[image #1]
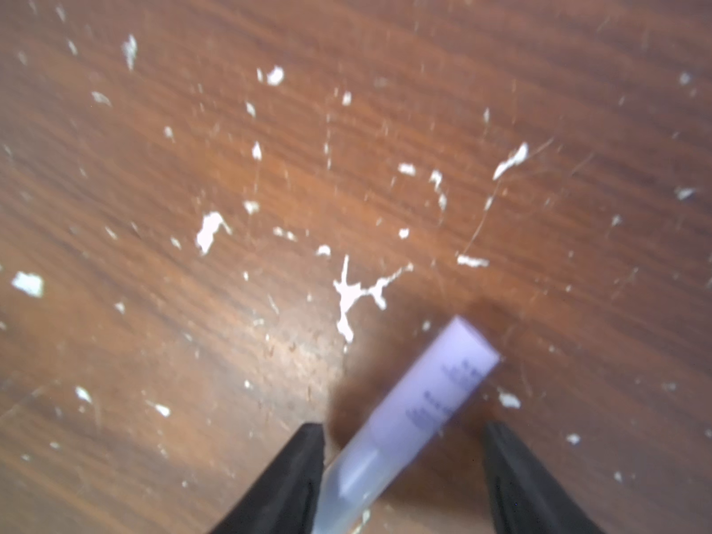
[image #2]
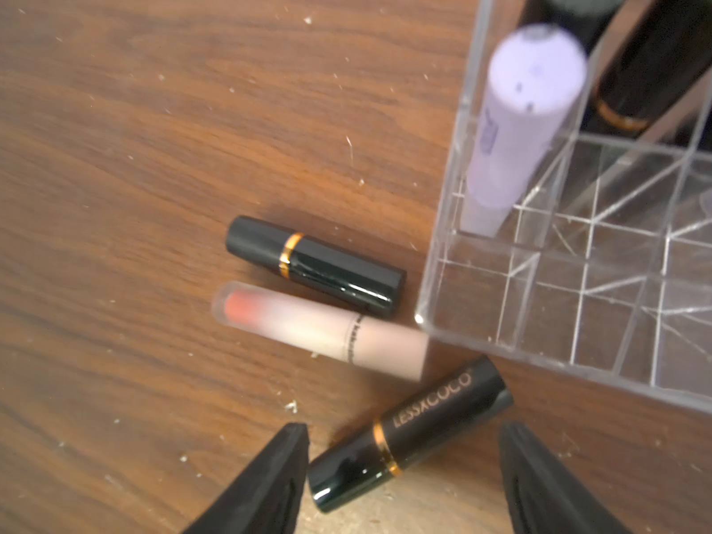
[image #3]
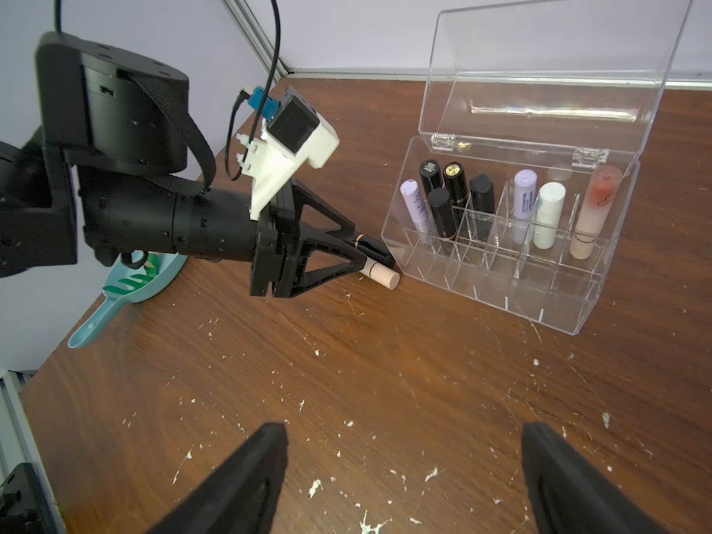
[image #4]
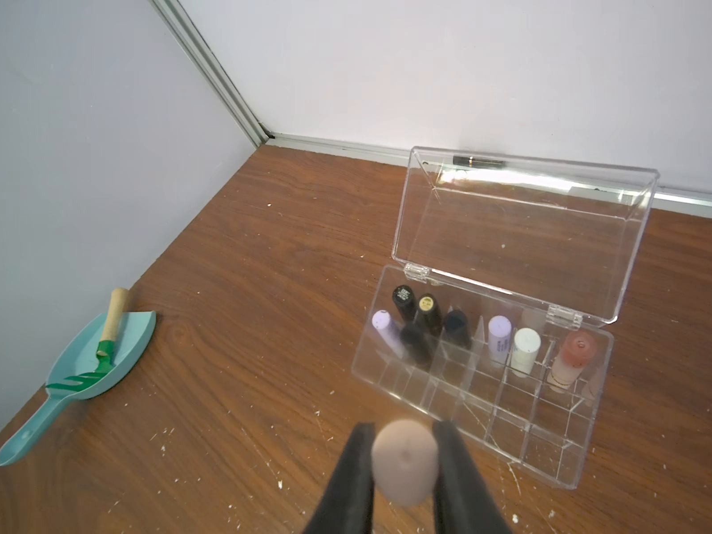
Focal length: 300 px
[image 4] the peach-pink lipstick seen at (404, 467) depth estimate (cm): 9
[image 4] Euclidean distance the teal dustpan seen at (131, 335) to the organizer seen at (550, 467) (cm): 58
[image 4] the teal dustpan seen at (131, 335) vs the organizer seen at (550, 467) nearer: organizer
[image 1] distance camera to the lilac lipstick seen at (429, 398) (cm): 9
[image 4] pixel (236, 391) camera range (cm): 39
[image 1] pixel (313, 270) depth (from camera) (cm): 11
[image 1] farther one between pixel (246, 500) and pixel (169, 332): pixel (169, 332)
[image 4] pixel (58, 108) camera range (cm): 50
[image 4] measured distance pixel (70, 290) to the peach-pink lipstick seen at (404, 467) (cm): 69
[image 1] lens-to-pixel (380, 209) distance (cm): 10
